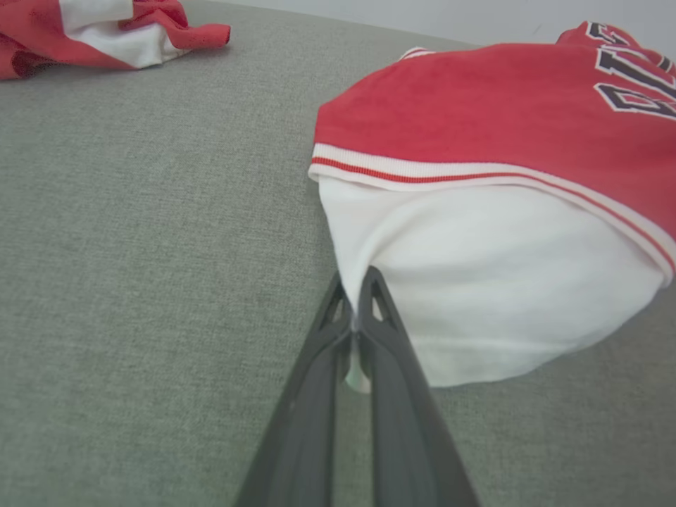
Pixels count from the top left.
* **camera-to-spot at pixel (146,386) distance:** 0.12 m
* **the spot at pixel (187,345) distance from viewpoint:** 0.12 m
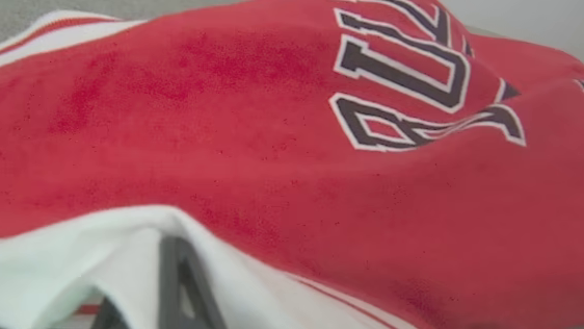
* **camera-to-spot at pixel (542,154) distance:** 0.21 m
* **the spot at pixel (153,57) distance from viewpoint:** 0.17 m
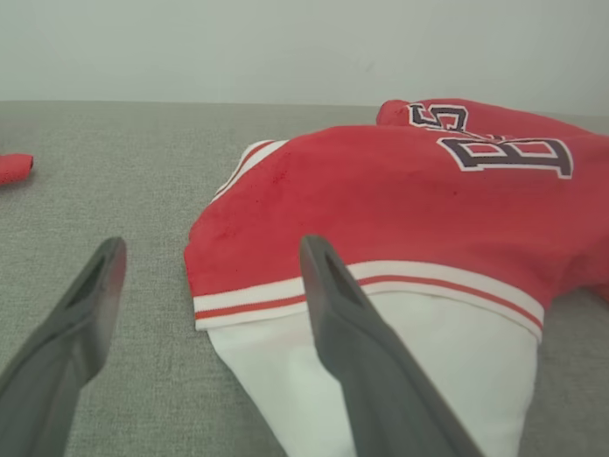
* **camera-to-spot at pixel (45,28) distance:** 0.49 m
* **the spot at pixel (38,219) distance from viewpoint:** 0.23 m
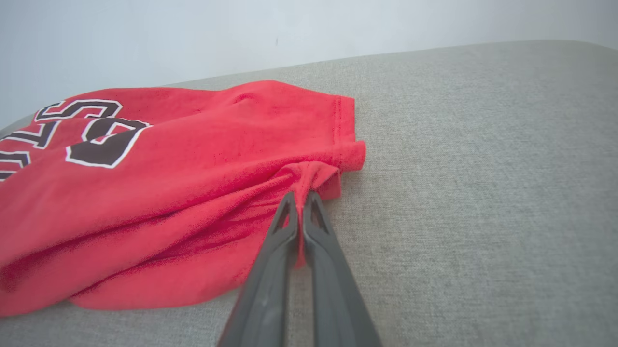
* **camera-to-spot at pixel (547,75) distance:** 0.21 m
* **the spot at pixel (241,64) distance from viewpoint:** 0.49 m
